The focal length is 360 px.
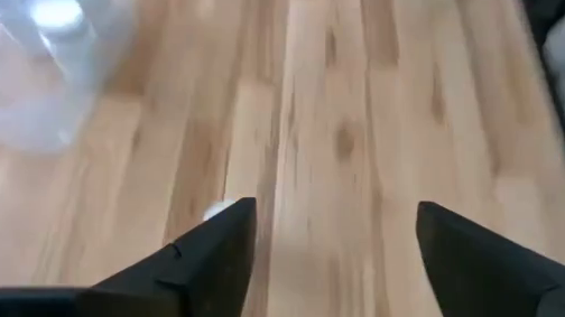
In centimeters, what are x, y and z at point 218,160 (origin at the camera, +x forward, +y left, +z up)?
(34.7, 6.0, -0.2)

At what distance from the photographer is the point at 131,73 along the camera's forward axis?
1.238 feet

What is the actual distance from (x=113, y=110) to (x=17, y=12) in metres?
0.10

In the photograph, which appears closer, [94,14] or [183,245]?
[183,245]

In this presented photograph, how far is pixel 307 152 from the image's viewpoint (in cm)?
35.9

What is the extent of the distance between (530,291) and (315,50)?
38.6 centimetres

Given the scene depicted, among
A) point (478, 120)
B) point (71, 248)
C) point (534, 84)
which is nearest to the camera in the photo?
point (71, 248)

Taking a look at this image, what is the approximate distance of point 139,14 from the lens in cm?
41.0

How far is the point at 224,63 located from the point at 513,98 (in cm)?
34.3

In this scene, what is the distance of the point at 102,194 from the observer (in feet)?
1.06

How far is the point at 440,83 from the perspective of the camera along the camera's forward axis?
16.30 inches

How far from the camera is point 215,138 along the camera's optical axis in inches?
14.03

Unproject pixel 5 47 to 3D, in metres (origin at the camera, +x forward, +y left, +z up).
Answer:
(0.375, 0.272, 0.109)

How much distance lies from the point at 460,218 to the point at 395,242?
0.844 feet

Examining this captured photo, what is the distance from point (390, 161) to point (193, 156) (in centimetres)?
19.4

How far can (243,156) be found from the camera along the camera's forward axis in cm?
35.2

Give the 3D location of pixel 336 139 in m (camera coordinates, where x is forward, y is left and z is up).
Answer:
(0.369, -0.056, 0.019)

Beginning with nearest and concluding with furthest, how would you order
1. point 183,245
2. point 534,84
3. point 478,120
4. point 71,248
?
point 183,245 → point 71,248 → point 478,120 → point 534,84

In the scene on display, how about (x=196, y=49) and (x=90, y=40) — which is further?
(x=196, y=49)

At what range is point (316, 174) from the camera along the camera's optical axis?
1.151 ft

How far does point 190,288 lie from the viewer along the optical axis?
0.06 m

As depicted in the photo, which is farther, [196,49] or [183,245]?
[196,49]
